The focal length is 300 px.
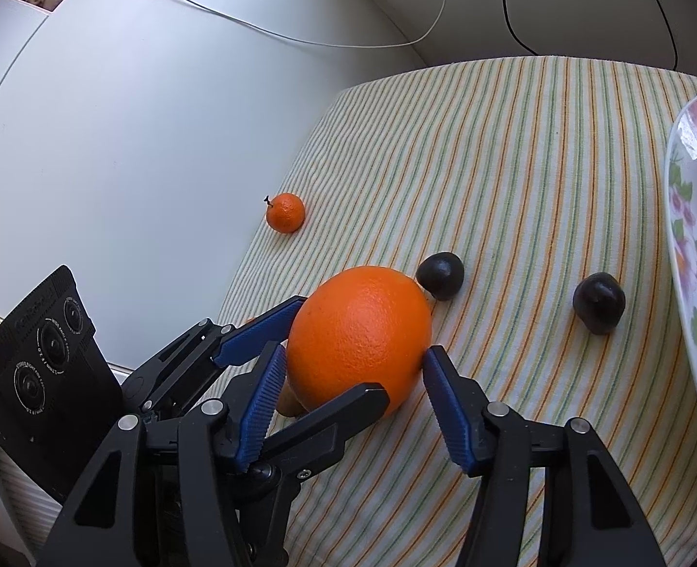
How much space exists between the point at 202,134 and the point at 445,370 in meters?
0.31

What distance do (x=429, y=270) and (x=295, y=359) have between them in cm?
7.6

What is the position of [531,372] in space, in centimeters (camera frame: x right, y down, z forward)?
(7.8, 3.9, 10.7)

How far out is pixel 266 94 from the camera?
284 mm

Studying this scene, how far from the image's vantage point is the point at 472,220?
0.15 m

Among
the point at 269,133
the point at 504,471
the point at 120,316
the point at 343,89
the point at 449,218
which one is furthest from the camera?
the point at 343,89

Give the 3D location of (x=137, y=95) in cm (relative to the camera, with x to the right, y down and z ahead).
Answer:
(-21.1, -18.4, 19.6)

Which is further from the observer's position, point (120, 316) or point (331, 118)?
point (331, 118)

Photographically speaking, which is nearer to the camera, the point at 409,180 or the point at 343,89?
the point at 409,180

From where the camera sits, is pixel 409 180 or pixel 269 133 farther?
pixel 269 133

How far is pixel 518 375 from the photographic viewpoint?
0.362 ft

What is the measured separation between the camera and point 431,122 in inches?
7.73

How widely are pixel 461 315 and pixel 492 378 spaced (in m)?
0.04

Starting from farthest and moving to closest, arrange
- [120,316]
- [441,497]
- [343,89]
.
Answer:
[343,89], [120,316], [441,497]

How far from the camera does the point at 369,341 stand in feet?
0.36

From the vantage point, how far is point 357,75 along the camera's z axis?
341 millimetres

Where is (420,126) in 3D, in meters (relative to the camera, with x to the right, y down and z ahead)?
(0.056, -0.121, 0.203)

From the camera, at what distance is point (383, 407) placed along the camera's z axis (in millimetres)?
98

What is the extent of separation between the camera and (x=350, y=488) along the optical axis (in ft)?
0.46

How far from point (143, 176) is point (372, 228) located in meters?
0.23

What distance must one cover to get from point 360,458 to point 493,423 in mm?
101

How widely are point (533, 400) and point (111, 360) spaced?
1.243 ft

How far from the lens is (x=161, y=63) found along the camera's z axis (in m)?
0.20
